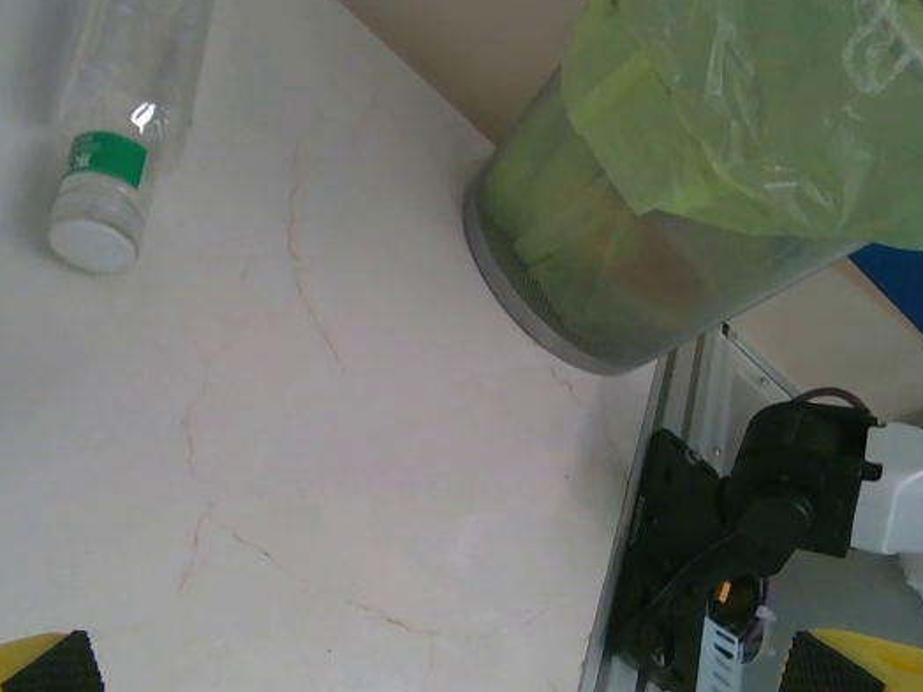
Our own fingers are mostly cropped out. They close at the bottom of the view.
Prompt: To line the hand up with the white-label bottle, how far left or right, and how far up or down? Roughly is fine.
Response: 6 inches left and 3 inches up.

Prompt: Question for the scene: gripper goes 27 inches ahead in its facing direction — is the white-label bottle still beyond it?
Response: No.

